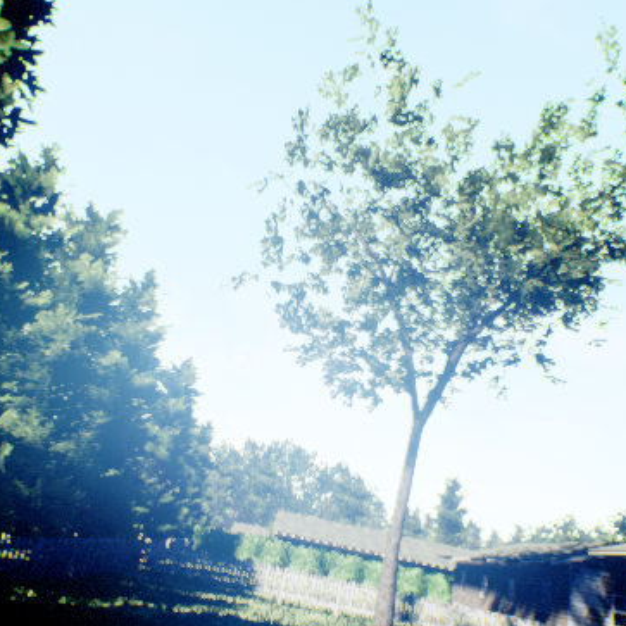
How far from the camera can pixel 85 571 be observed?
16891 mm

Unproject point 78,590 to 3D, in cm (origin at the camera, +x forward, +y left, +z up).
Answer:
(1384, 629, -747)

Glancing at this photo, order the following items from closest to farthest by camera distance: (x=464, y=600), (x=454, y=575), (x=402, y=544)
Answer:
(x=464, y=600) < (x=454, y=575) < (x=402, y=544)

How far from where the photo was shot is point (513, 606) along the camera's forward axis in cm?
3263

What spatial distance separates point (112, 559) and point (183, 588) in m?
2.90

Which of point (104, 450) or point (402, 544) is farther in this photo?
point (402, 544)

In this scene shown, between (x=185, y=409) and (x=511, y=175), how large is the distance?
1067 inches

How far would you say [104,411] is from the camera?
870 inches

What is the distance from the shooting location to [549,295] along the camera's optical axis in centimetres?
2526

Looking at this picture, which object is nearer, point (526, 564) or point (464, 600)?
point (526, 564)

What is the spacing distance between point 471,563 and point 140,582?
31.8 metres

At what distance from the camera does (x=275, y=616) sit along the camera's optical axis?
57.8 feet

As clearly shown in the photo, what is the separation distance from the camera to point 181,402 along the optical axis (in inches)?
1501

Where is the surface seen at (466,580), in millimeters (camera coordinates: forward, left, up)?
(41821, -12005, -21130)

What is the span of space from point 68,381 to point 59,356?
1.36 metres

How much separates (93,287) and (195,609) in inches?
438

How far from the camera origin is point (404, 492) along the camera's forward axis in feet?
75.3

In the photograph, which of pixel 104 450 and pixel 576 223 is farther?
pixel 104 450

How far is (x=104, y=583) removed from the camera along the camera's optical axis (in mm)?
16288

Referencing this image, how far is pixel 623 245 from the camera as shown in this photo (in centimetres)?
2394

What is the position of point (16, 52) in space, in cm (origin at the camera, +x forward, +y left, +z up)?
(1093, 570, 491)

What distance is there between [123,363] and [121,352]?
35.4 inches

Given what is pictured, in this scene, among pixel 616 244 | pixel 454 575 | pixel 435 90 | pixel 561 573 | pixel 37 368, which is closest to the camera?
pixel 37 368
